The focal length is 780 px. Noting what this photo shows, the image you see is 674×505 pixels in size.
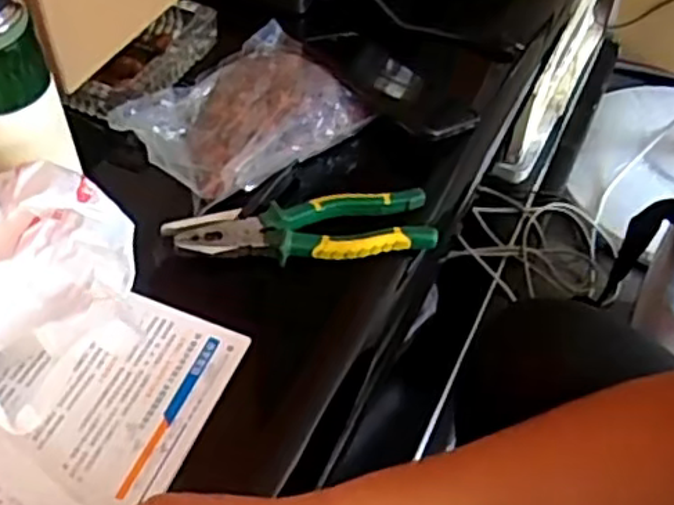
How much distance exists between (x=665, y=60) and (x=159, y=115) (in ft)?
3.191

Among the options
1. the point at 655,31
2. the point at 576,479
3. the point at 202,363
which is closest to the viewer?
the point at 576,479

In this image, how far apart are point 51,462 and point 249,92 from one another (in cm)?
32.5

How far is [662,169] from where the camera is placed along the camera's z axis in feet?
3.732

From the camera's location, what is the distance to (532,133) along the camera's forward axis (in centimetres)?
112.2

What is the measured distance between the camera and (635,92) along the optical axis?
49.30 inches

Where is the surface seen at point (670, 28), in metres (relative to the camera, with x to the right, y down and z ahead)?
(0.519, -0.349, 1.223)

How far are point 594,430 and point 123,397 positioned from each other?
0.297 meters

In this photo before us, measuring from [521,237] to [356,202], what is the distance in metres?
0.476

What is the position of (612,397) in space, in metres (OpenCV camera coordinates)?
(0.132, 0.069, 0.381)

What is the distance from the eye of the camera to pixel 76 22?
0.598 metres

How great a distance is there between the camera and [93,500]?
462mm

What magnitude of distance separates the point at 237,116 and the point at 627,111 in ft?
2.585

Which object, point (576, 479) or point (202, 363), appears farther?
point (202, 363)

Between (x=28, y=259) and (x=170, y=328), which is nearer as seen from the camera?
(x=28, y=259)

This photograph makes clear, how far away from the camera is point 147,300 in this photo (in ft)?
1.812

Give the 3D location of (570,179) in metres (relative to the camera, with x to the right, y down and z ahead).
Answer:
(0.333, -0.105, 1.125)

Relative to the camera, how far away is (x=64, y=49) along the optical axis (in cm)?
60.5

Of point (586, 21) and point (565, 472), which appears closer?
point (565, 472)

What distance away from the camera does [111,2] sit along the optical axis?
0.626 metres

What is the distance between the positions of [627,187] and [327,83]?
2.077 feet

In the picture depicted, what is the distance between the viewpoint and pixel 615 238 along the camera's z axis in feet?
3.559

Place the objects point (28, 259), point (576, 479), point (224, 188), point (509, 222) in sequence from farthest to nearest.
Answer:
1. point (509, 222)
2. point (224, 188)
3. point (28, 259)
4. point (576, 479)
